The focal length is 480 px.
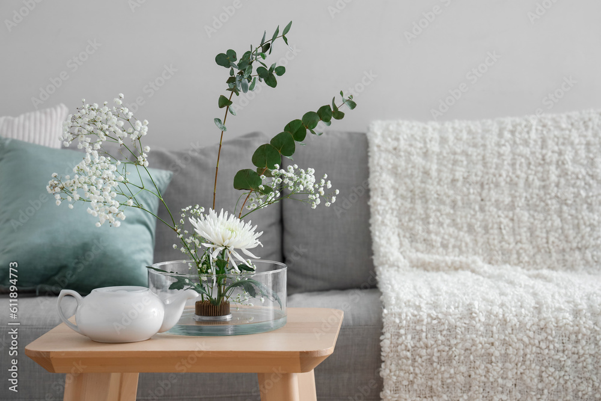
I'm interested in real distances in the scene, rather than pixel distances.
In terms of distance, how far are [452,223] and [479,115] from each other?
0.54m

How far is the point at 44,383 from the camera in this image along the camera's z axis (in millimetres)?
1021

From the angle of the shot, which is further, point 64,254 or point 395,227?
point 395,227

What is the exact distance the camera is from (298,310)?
887mm

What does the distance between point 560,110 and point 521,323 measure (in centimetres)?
104

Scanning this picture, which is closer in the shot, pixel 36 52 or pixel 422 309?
pixel 422 309

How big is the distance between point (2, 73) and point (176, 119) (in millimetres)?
666

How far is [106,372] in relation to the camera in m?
0.62

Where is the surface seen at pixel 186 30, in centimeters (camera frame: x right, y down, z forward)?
(-42, -62, 175)

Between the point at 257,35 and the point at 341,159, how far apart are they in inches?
24.4

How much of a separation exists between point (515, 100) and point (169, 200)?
4.14 ft

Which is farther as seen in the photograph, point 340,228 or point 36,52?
point 36,52

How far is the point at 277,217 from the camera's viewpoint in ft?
4.88

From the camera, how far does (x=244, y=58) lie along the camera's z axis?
72 centimetres

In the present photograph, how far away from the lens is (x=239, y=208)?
57.6 inches

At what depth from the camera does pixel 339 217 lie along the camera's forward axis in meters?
1.44

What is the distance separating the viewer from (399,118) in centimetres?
175

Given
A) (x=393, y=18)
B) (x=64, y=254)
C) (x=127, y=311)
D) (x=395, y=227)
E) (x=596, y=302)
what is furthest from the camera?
(x=393, y=18)

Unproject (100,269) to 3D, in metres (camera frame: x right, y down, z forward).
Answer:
(-0.50, 0.17, 1.20)

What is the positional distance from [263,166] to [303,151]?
0.77m

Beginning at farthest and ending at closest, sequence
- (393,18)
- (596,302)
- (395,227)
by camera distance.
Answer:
(393,18) → (395,227) → (596,302)

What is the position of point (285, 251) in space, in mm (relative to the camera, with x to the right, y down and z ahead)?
(-47, 157, 1462)

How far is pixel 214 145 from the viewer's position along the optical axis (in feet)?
4.98
